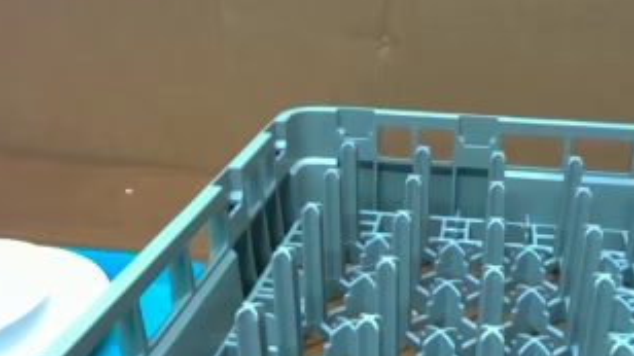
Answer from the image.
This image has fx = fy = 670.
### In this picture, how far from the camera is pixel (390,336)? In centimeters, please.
~36.1 cm

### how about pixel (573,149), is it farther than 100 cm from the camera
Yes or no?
no

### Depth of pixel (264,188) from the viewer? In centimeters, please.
~46.7 cm

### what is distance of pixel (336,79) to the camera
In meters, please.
~0.610 m

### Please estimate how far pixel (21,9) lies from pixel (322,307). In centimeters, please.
~45.8 cm

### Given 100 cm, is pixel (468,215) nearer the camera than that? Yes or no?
yes

